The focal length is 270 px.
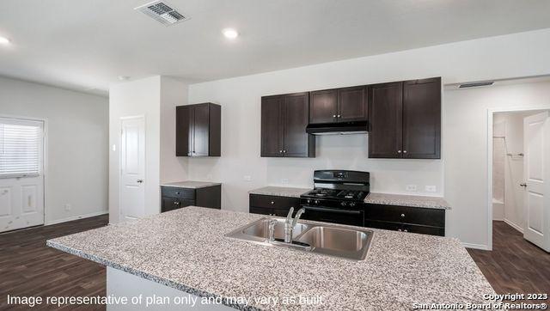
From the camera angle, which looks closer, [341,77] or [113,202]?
[341,77]

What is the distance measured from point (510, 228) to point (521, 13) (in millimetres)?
4194

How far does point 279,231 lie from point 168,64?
10.3ft

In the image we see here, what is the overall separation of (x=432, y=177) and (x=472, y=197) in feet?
3.99

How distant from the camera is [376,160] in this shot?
3.55 metres

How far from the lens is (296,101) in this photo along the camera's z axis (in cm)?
371

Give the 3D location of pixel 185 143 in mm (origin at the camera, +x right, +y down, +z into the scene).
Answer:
(-1529, -197, 4613)

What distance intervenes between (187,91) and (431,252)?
4642 millimetres

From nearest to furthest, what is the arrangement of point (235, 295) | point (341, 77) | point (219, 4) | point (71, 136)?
point (235, 295) → point (219, 4) → point (341, 77) → point (71, 136)

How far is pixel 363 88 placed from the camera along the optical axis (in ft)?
10.9

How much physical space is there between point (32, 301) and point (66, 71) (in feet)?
11.0

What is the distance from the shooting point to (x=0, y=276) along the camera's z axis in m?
3.04

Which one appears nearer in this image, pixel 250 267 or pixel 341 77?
pixel 250 267

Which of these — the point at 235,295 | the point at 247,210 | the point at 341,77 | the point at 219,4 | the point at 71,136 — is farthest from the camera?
the point at 71,136

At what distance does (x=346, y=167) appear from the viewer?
371 cm

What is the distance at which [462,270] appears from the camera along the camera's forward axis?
3.98 ft

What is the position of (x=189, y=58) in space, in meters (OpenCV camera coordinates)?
(-1.17, -1.32, 3.69)

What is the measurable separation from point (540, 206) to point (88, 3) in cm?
610

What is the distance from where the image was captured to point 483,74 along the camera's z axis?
10.1ft

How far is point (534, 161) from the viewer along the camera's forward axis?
13.6ft

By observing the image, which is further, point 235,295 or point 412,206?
point 412,206

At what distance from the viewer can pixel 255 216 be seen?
2.23m

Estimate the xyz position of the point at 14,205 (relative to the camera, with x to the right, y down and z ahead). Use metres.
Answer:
(-4.58, 0.88, 4.75)
